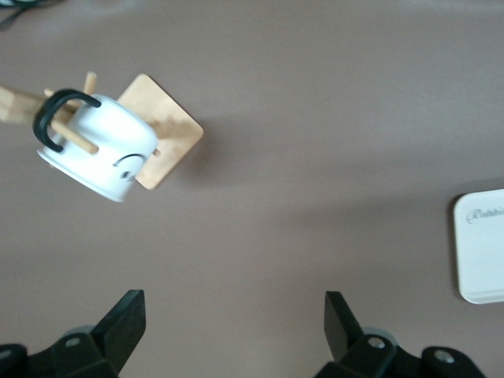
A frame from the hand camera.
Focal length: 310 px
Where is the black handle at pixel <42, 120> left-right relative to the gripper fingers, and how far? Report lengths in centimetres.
left by 17.8 cm
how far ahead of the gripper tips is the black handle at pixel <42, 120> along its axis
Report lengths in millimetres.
about 115 mm
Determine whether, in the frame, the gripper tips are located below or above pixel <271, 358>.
above
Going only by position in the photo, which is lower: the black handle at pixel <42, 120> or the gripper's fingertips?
the gripper's fingertips
